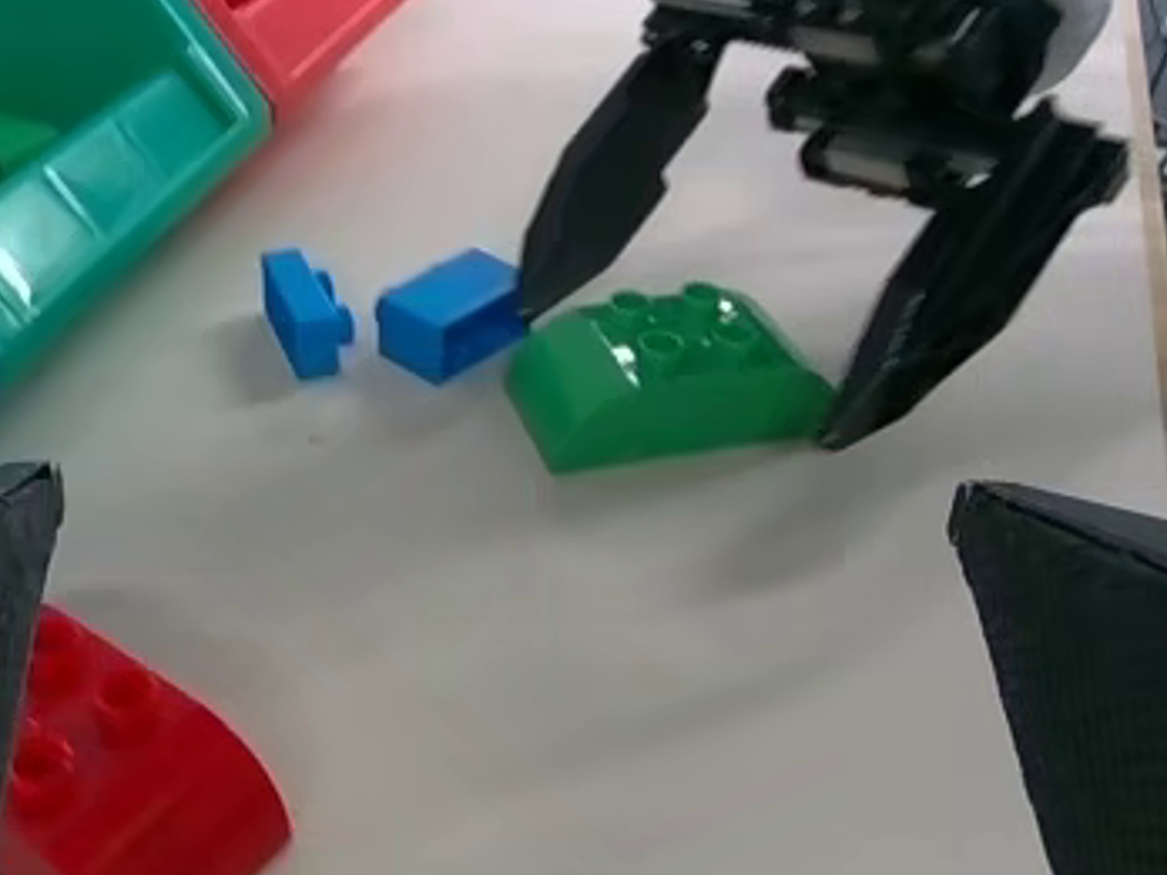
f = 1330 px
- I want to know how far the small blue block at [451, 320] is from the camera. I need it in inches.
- 10.2 inches
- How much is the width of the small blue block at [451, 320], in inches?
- 0.8 inches
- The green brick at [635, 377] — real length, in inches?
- 2.1 inches
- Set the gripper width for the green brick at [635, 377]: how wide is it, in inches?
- 1.2 inches
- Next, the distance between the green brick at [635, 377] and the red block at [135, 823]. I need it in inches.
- 4.7 inches
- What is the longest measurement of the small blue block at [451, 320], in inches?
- 1.2 inches
